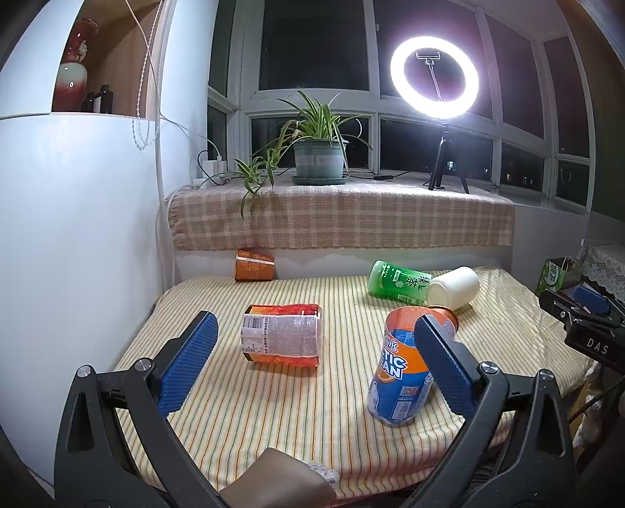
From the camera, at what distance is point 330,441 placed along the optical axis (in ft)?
0.612

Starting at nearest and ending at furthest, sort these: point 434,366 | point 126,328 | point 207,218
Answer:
point 434,366, point 126,328, point 207,218

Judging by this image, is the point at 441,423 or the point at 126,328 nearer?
the point at 441,423

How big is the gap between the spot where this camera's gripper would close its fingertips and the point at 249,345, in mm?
178

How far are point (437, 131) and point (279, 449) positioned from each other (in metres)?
1.508

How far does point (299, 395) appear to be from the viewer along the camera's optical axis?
0.250 m

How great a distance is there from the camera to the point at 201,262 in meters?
0.542

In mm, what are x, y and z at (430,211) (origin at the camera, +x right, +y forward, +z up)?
(272, 513, 83)

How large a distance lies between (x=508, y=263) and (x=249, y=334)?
763 millimetres

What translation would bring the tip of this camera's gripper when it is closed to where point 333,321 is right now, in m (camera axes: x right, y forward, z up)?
(0.032, 0.260, -0.089)

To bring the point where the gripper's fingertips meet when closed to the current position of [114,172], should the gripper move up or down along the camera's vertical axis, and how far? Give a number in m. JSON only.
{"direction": "up", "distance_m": 0.174}

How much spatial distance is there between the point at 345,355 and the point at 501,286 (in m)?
0.420

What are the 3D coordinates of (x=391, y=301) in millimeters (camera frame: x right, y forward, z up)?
(148, 439, -103)

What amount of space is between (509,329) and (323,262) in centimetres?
42.8

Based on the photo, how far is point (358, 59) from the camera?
3.215ft

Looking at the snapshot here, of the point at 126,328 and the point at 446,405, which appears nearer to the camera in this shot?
the point at 446,405

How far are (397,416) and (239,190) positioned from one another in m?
0.501

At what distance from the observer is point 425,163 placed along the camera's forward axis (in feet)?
3.991

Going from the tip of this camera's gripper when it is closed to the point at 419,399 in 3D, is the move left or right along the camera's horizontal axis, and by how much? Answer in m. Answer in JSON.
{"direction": "right", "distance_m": 0.104}

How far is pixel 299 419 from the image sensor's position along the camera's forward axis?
0.707 feet

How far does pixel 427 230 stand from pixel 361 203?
0.179m

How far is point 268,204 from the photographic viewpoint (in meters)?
0.502

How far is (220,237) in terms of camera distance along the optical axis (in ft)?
1.706

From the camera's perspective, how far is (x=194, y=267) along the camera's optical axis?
54.6 centimetres

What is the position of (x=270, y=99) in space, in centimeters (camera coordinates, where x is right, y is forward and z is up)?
(-22.1, 104.4, 74.9)

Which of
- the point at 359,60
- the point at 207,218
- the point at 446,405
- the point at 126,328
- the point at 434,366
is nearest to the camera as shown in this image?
the point at 434,366

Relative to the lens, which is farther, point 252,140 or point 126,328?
point 252,140
